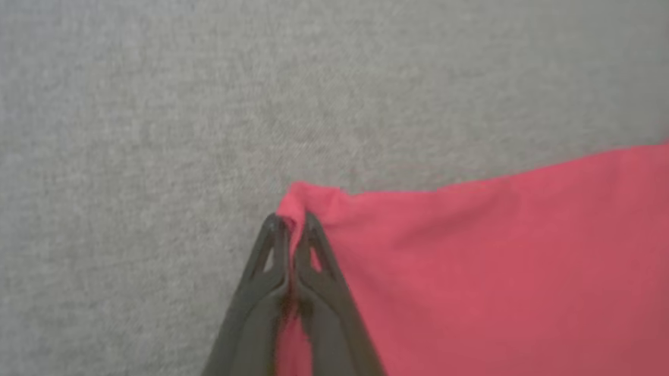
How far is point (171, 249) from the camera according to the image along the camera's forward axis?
102mm

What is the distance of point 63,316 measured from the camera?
8.8cm

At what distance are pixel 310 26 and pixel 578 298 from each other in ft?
0.459

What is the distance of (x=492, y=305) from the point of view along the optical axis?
12.8cm

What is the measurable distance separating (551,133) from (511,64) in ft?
0.114

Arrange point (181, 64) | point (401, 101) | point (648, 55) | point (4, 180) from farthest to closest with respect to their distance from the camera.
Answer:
point (648, 55)
point (401, 101)
point (181, 64)
point (4, 180)

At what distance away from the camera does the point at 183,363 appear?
9.5 centimetres

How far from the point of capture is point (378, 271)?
0.118m

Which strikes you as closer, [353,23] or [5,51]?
[5,51]

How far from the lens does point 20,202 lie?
0.092 m

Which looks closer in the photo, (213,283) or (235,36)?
(213,283)

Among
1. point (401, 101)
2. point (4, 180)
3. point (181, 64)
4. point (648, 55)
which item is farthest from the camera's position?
point (648, 55)

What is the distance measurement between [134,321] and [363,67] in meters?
0.116

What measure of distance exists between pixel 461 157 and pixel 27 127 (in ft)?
0.478

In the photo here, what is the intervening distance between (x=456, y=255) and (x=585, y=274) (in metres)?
0.053

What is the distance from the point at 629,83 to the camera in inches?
7.73

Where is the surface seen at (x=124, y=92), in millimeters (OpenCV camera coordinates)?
(-67, -31, 112)

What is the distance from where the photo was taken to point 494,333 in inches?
4.87

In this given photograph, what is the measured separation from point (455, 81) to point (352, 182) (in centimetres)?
6.7

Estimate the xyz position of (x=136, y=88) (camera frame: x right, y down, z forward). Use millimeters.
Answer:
(-64, -32, 113)

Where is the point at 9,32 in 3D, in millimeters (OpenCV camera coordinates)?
(-104, -50, 106)

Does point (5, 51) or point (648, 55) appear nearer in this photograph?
point (5, 51)

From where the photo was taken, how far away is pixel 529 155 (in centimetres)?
15.7
